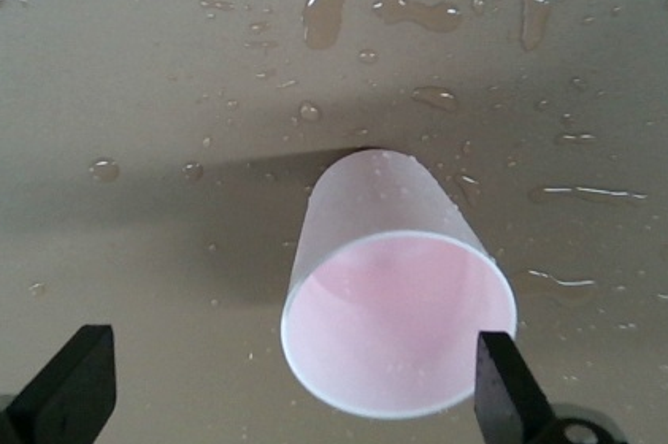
My fingers vs the pink cup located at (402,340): how far apart, left to right? No need to be exact. Something like 4cm to the right.
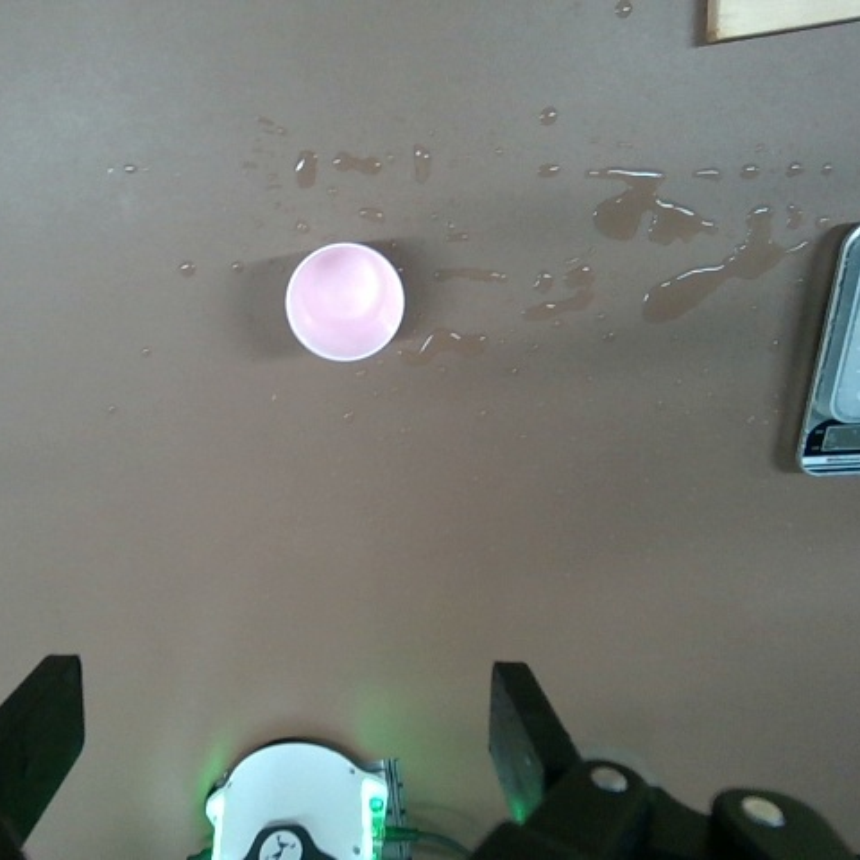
My fingers vs the pink cup: how far apart, left to right? No need to be exact. Something like 2cm to the right.
